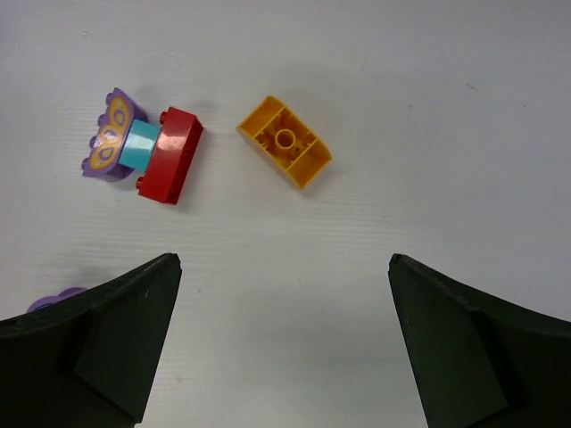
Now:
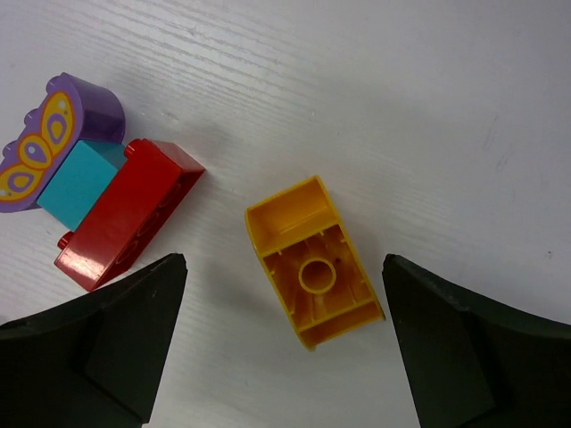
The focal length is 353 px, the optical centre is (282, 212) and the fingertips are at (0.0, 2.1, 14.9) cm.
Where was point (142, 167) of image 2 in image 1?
[173, 122]
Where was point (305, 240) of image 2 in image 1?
[273, 121]
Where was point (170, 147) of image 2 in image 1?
[184, 111]
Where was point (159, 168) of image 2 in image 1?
[182, 122]
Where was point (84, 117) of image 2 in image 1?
[133, 106]
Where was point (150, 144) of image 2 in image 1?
[174, 109]
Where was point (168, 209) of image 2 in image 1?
[191, 152]
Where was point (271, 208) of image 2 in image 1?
[251, 120]
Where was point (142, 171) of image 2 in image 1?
[174, 125]
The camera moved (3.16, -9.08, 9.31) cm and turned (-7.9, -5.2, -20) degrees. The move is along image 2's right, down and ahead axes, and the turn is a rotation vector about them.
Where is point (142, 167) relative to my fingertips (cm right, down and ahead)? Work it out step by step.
Match in image 1: (173, 122)
Lens distortion: small
Corrected for the turn = (173, 122) rotated by (7.9, 5.2, 20) degrees = (249, 43)
Parallax in y = 43 − 167 = -124 px
Pixels from centre = 43 − 212 = -169 px
Depth = (focal length × move down − pixels from centre × move ahead) ÷ parallax = (353 × (-9.08) − (-169) × 9.31) ÷ (-124) = (-3205.24 − (-1573.39)) ÷ (-124) = -1631.85 ÷ (-124) = 13.2 cm
Right of the camera = (x − centre x) × depth ÷ focal length = (142 − 282) × 13.2 ÷ 353 = -5.2 cm
Down from the camera = (y − centre y) × depth ÷ focal length = (167 − 212) × 13.2 ÷ 353 = -1.7 cm
From the fingertips = (right, down, depth) − fingertips = (-5.2, -1.7, 13.2) − (0.0, 2.1, 14.9) = (-5.2, -3.8, -1.7) cm
Is that point where the fingertips would close? no
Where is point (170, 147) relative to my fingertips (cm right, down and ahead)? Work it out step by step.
Match in image 1: (184, 111)
Lens distortion: small
Corrected for the turn = (184, 111) rotated by (7.9, 5.2, 20) degrees = (263, 35)
Parallax in y = 35 − 147 = -112 px
Pixels from centre = 35 − 212 = -177 px
Depth = (focal length × move down − pixels from centre × move ahead) ÷ parallax = (353 × (-9.08) − (-177) × 9.31) ÷ (-112) = (-3205.24 − (-1647.87)) ÷ (-112) = -1557.37 ÷ (-112) = 13.9 cm
Right of the camera = (x − centre x) × depth ÷ focal length = (170 − 282) × 13.9 ÷ 353 = -4.4 cm
Down from the camera = (y − centre y) × depth ÷ focal length = (147 − 212) × 13.9 ÷ 353 = -2.6 cm
From the fingertips = (right, down, depth) − fingertips = (-4.4, -2.6, 13.9) − (0.0, 2.1, 14.9) = (-4.4, -4.7, -1.0) cm
Is that point where the fingertips would close? no
